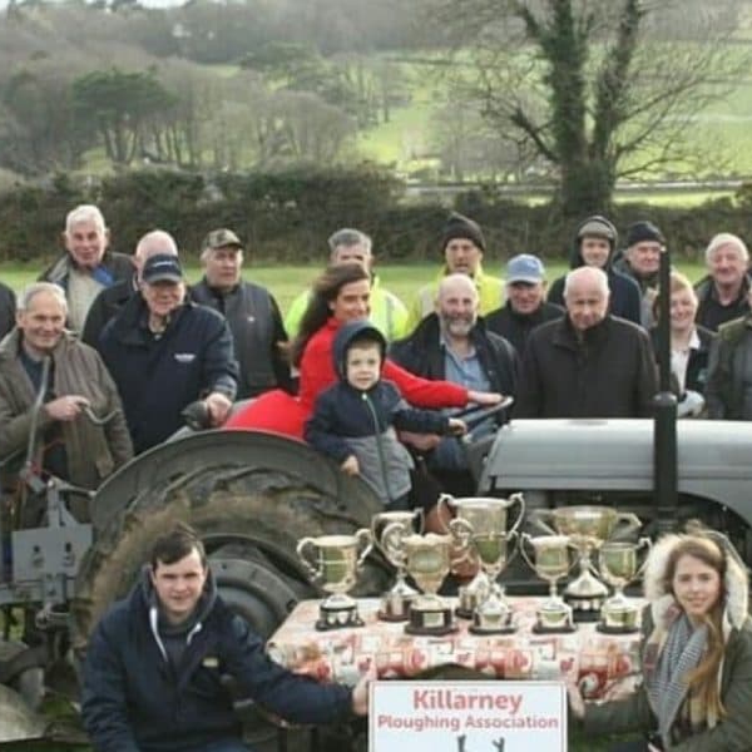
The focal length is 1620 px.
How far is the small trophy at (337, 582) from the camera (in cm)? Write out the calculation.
Opposite edges: (335, 534), (335, 630)
Real size ≈ 27.1 cm
Apparent size = 630 − 534 = 96 px
Distance from the camera = focal length × real size / apparent size = 1620 × 27.1 / 96 = 457.3 cm
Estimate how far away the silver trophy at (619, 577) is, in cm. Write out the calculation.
Opposite edges: (624, 541), (614, 634)
Real size ≈ 26.2 cm
Apparent size = √((624 − 614)² + (634 − 541)²) = 94 px
Distance from the camera = focal length × real size / apparent size = 1620 × 26.2 / 94 = 451.5 cm
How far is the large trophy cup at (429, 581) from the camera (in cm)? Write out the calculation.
Opposite edges: (428, 532), (428, 636)
Real size ≈ 28.9 cm
Apparent size = 636 − 532 = 104 px
Distance from the camera = focal length × real size / apparent size = 1620 × 28.9 / 104 = 450.2 cm
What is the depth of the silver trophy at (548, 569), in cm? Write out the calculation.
Opposite edges: (545, 535), (550, 633)
Real size ≈ 28.0 cm
Apparent size = √((550 − 545)² + (633 − 535)²) = 98 px
Distance from the camera = focal length × real size / apparent size = 1620 × 28.0 / 98 = 462.9 cm
